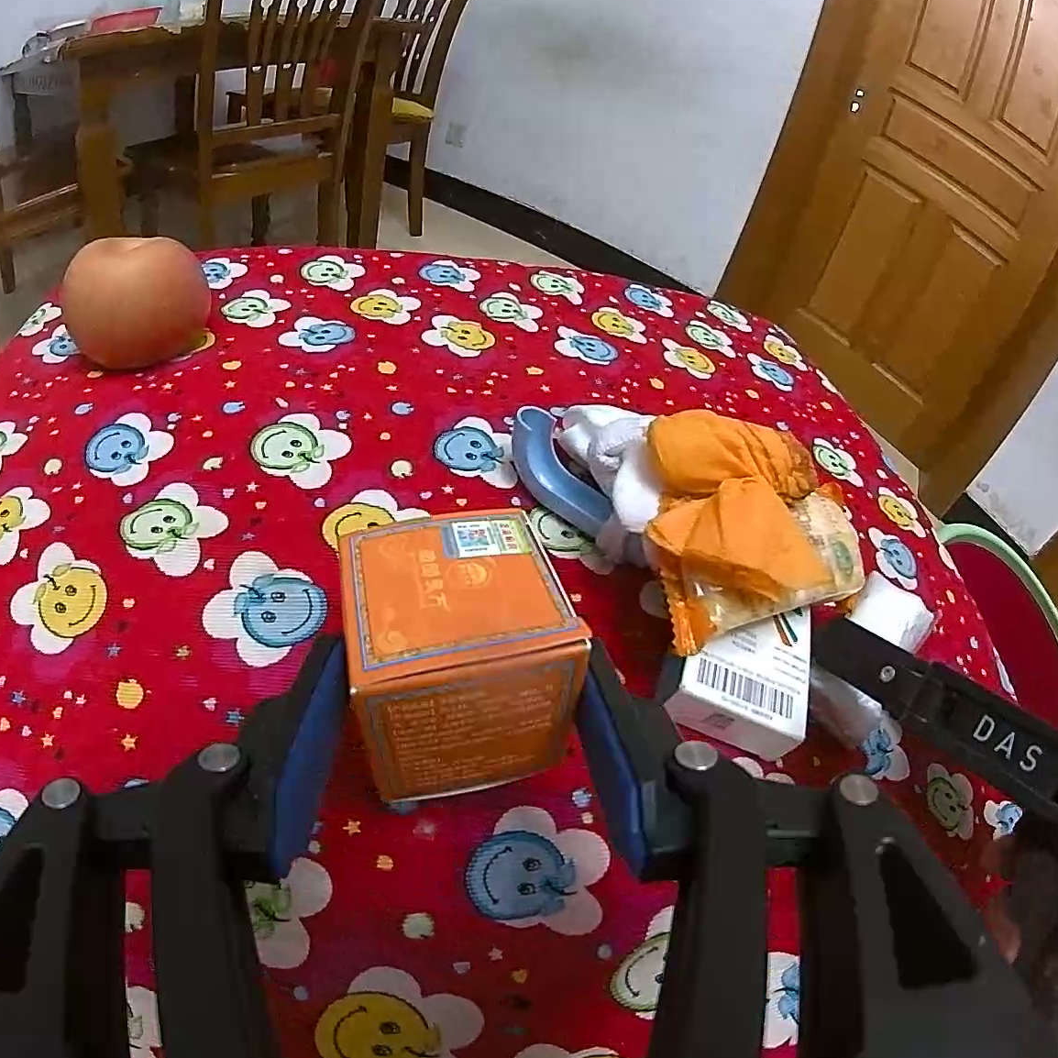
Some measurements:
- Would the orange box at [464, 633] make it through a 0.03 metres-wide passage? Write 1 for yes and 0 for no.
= 0
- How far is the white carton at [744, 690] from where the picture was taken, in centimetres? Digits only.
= 14.9
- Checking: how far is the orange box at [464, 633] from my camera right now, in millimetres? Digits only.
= 97
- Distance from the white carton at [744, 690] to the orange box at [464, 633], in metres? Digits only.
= 0.105
